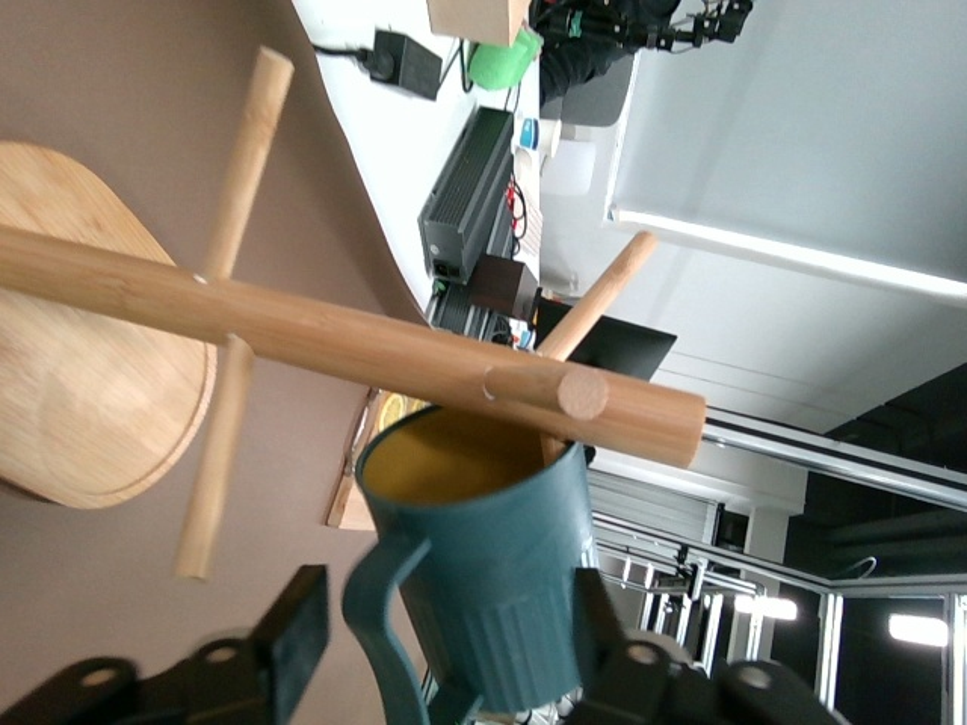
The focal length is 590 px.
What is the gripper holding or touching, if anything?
A blue-green mug with a yellowish inside is between the gripper's fingers.
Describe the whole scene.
A wooden stand with several pegs is seen close up and tilted on its side, in front of a brown surface. Beyond it is a white work surface with electronics and cables, and a room with metal framing and bright lights. Two black gripper fingers reach in from the bottom of the view, near a mug.
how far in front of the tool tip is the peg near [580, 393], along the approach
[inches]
0.7
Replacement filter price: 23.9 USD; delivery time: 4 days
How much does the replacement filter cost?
The replacement filter costs 23.9 USD.
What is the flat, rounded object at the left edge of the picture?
It is a round, light-coloured wooden base or board.
